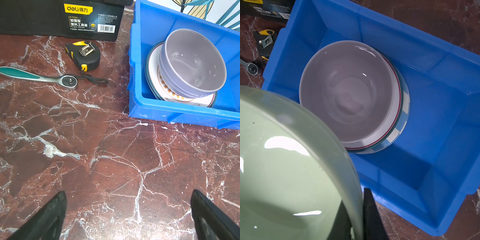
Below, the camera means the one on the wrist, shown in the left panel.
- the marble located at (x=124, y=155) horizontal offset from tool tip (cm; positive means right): -0.7
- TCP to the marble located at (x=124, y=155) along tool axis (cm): 16.1
